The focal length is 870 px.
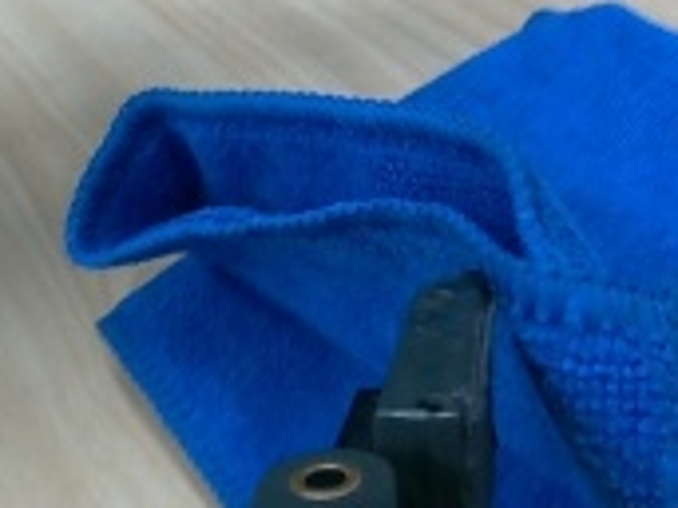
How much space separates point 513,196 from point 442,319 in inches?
1.26

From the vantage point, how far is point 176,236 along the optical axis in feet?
0.521

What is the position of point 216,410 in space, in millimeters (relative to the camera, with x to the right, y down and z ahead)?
(-24, 31, 180)

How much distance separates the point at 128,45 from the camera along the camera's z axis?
0.308 m

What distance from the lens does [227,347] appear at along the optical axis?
18.4 cm

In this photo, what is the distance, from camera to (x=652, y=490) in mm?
89

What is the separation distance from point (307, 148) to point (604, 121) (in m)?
0.075

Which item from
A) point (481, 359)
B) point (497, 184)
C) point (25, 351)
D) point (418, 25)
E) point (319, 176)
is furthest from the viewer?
point (418, 25)

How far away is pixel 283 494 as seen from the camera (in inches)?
2.67

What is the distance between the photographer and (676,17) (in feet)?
0.758

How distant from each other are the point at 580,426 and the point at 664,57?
5.04 inches

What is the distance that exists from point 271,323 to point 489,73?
8.5 centimetres

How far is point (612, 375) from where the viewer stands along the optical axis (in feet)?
0.299

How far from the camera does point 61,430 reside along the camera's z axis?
0.690 ft

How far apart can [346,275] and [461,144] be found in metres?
0.030

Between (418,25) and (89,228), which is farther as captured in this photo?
(418,25)

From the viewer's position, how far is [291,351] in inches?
6.81

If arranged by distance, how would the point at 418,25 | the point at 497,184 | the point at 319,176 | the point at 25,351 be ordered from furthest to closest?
the point at 418,25 > the point at 25,351 > the point at 319,176 > the point at 497,184

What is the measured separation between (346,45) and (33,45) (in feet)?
0.390

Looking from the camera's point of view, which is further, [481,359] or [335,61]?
[335,61]

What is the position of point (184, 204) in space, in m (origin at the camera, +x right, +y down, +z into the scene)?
(-0.029, -0.009, 0.177)

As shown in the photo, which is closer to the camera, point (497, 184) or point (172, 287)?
point (497, 184)

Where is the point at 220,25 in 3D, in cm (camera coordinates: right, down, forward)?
(-3.7, -7.4, 29.9)
